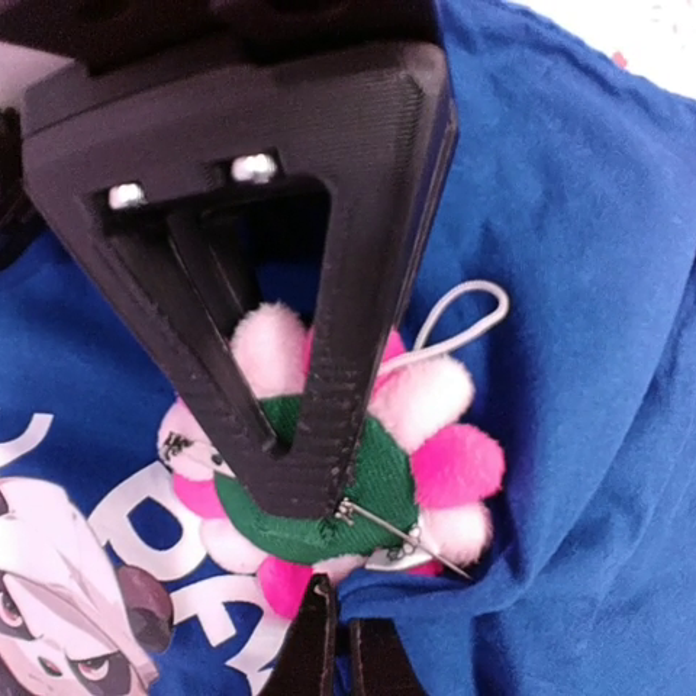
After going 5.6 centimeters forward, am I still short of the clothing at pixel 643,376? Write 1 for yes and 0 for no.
0
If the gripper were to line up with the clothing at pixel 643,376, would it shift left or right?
Right
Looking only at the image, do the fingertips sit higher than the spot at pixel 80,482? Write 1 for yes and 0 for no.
0
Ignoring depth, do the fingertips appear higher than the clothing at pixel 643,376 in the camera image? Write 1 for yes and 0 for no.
0
